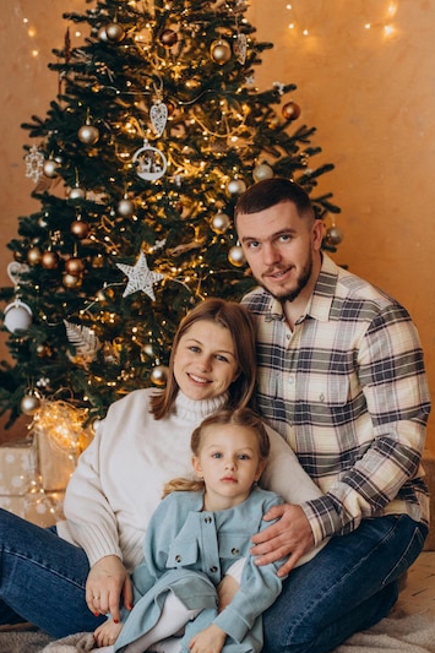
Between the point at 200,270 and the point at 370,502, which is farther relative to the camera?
the point at 200,270

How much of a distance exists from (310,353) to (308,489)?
0.34 m

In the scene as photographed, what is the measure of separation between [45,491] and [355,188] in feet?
7.05

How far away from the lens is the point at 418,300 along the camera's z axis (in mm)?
4327

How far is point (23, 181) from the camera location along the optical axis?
4541 millimetres

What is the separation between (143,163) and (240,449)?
1.35 meters

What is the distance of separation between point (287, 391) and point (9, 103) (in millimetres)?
2844

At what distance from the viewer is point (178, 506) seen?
2.04m

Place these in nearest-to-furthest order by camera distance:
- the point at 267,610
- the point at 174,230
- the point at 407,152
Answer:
1. the point at 267,610
2. the point at 174,230
3. the point at 407,152

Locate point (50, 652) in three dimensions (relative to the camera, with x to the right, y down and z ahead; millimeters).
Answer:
(-361, 706, 1964)

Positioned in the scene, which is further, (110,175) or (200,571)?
(110,175)

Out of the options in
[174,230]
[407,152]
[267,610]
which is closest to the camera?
[267,610]

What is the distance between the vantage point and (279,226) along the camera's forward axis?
222 centimetres

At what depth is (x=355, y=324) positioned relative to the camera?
2.18m

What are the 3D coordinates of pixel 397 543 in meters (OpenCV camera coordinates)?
(0.42, 0.50, 2.11)

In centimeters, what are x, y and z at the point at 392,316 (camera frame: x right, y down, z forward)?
(41, -2, 215)

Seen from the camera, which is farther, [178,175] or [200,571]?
[178,175]

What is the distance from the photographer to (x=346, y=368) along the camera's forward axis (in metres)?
2.18

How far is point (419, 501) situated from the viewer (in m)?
2.20

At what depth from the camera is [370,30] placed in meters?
4.35

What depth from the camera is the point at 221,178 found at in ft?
10.2

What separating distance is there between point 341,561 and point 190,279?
133cm

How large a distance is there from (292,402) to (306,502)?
0.32m
